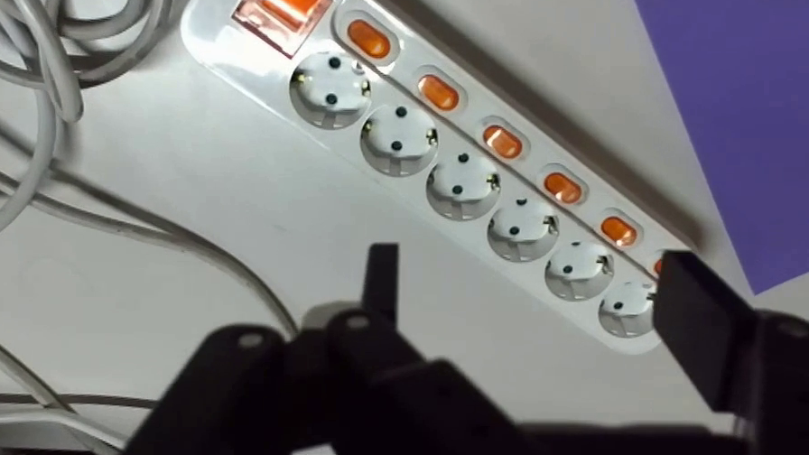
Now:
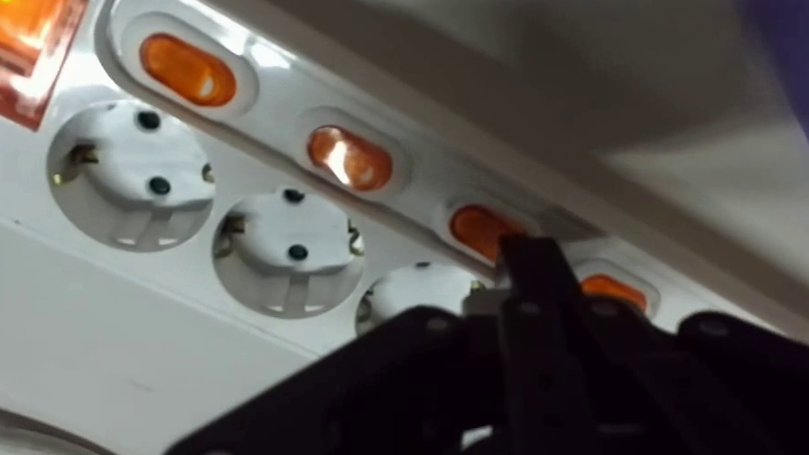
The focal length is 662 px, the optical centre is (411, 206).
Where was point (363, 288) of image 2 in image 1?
[431, 167]
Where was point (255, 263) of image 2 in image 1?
[373, 149]
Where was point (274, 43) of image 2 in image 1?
[411, 32]
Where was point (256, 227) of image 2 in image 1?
[377, 128]
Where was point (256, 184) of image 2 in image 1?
[390, 100]
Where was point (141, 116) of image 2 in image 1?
[330, 60]
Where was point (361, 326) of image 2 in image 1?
[427, 188]
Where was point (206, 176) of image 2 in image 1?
[364, 93]
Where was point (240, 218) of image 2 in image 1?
[371, 122]
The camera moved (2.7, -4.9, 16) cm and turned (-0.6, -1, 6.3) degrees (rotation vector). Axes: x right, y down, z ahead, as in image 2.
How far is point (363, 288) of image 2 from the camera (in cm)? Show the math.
Same point in image 1: (431, 167)
Lens distortion: small
Corrected for the turn = (431, 167) rotated by (0.6, 1, -6.3) degrees = (438, 157)
Disparity in y = 157 - 288 = -131 px
Pixels from centre = 157 - 206 = -49 px
Depth = (focal length * move down - pixels from centre * move ahead) / disparity = (662 * (-4.9) - (-49) * 16) / (-131) = (-3243.8 - (-784)) / (-131) = -2459.8 / (-131) = 18.8 cm
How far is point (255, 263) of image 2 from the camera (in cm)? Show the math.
Same point in image 1: (373, 149)
Lens distortion: small
Corrected for the turn = (373, 149) rotated by (0.6, 1, -6.3) degrees = (378, 146)
Disparity in x = 378 - 255 = 123 px
Pixels from centre = 378 - 411 = -33 px
Depth = (focal length * move right - pixels from centre * move ahead) / disparity = (662 * 2.7 - (-33) * 16) / 123 = (1787.4 - (-528)) / 123 = 2315.4 / 123 = 18.8 cm
